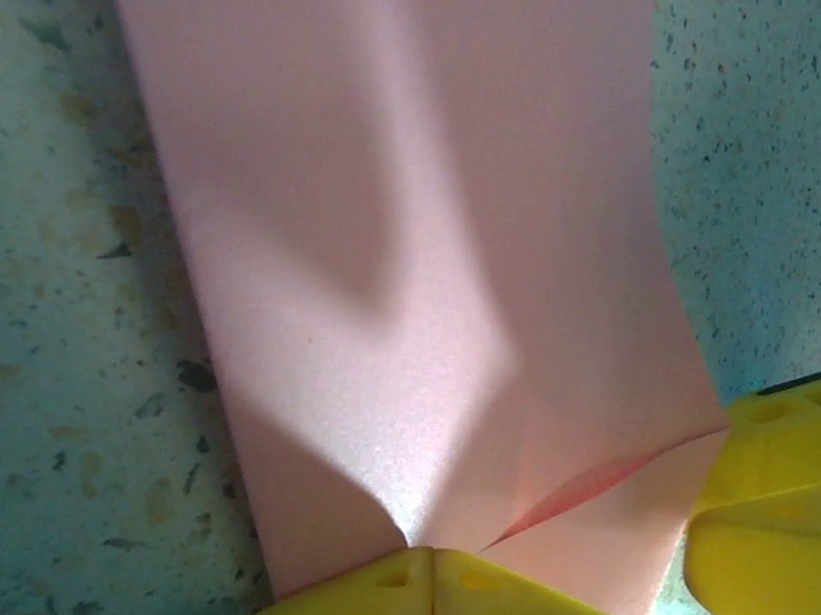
- Along the approach direction, how far is the pink sheet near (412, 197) past the fingertips in centimeters?
- Around 1.7 cm forward.
- To line the tool tip up with the pink sheet, do you move up or down in the image?
- Shift up, then it points at the pink sheet.
- Relative to the gripper, how far over to the left or right is the pink sheet in centimeters?
- Roughly 0.3 cm left.
